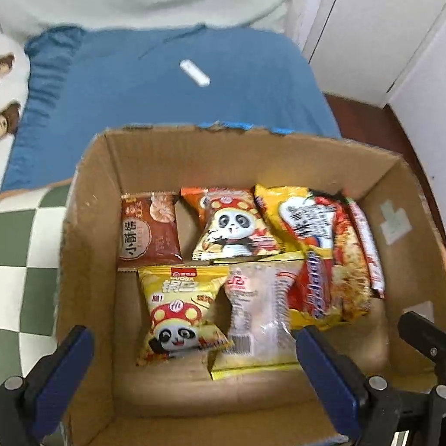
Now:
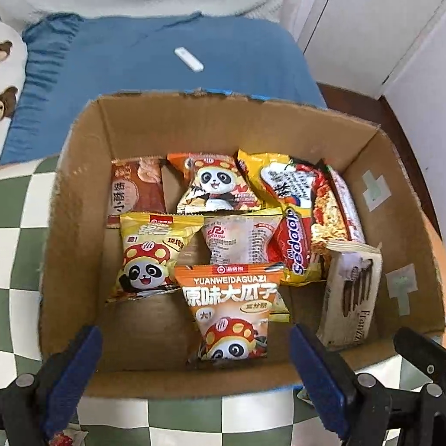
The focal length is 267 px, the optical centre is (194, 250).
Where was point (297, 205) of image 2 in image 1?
[318, 246]
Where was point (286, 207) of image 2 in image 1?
[306, 249]
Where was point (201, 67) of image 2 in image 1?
[207, 81]
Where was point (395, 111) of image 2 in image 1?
[401, 120]
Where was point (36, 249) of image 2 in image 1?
[45, 291]
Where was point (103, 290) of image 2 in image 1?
[119, 340]
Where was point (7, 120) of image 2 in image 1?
[10, 137]
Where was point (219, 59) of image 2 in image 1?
[226, 72]
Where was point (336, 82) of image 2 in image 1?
[342, 91]
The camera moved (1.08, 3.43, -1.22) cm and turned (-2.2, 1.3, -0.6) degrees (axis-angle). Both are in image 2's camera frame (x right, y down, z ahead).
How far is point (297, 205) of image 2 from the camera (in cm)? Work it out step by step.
Match in image 1: (318, 246)
Lens distortion: too large to triangulate
Depth: about 25.8 cm
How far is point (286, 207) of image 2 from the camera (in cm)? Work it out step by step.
Match in image 1: (306, 249)
Lens distortion: too large to triangulate
Depth: about 25.8 cm
